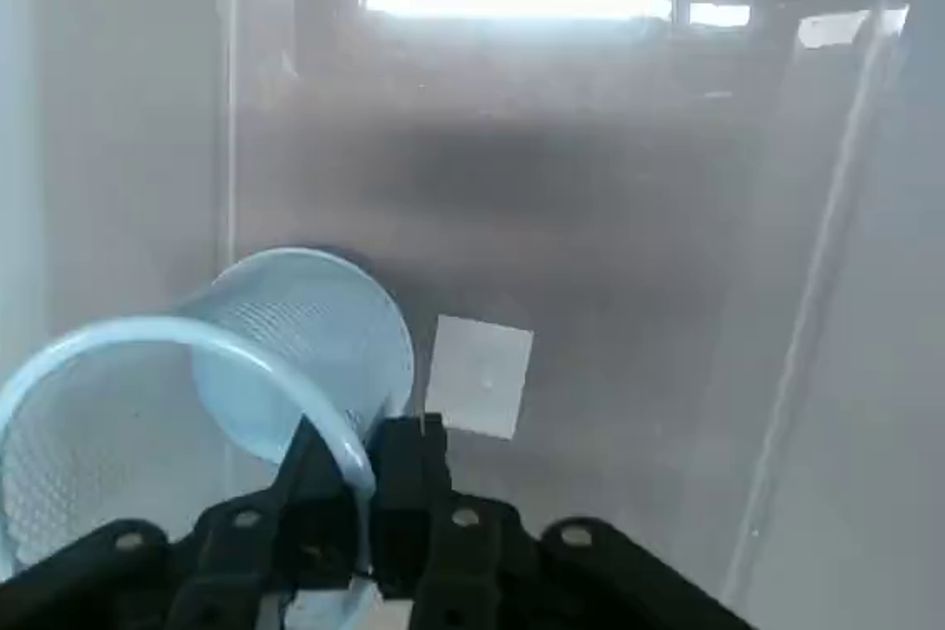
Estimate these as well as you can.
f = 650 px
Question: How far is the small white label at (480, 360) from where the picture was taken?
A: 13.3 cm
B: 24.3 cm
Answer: B

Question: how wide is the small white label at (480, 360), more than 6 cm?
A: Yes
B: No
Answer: B

